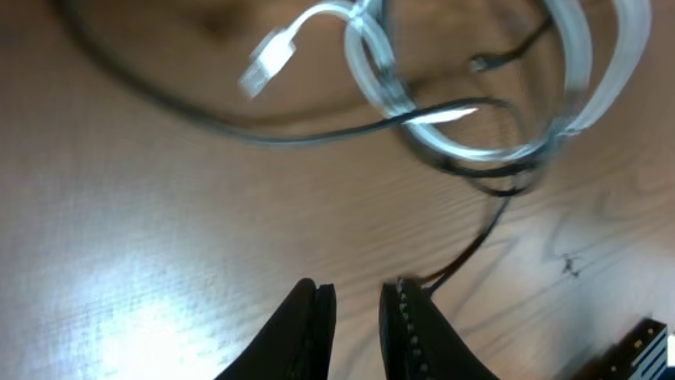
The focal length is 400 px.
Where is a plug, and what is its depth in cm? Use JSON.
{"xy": [274, 51], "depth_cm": 21.1}
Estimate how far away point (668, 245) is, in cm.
54.2
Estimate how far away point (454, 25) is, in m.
0.28
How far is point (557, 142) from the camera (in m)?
0.37
